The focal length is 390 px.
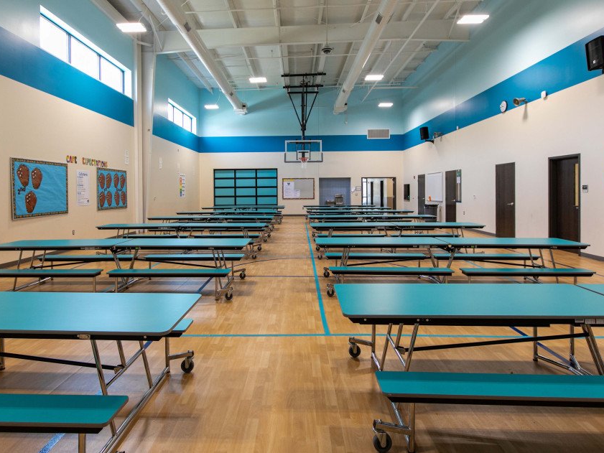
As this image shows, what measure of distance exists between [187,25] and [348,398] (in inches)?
333

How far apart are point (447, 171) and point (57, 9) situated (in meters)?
11.1

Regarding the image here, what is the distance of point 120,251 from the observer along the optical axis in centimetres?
466

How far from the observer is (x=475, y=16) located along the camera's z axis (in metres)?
7.61

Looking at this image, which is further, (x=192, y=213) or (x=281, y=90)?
(x=281, y=90)

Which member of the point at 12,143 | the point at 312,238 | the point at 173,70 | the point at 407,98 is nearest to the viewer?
the point at 12,143

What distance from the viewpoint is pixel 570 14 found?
23.1ft

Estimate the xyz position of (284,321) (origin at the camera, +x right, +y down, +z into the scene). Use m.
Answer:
(-0.17, 0.86, 3.55)

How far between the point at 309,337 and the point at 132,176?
9.03 meters

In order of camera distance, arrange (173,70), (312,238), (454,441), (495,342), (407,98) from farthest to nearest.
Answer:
(407,98) → (173,70) → (312,238) → (495,342) → (454,441)

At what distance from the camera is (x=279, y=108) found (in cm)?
1763

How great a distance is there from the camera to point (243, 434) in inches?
72.7

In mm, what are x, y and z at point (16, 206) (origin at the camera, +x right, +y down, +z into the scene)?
(-4586, -324, 6135)

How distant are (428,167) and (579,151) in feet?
25.3

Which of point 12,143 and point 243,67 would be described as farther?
point 243,67

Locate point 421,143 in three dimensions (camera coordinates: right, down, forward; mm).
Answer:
(4602, -3196, 15243)

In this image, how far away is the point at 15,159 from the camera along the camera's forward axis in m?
6.13

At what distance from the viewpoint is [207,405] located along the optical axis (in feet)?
6.92

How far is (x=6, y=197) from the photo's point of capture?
5.97m

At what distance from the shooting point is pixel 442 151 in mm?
13222

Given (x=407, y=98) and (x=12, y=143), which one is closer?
(x=12, y=143)

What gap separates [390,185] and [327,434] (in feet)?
55.6

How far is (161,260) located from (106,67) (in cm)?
696
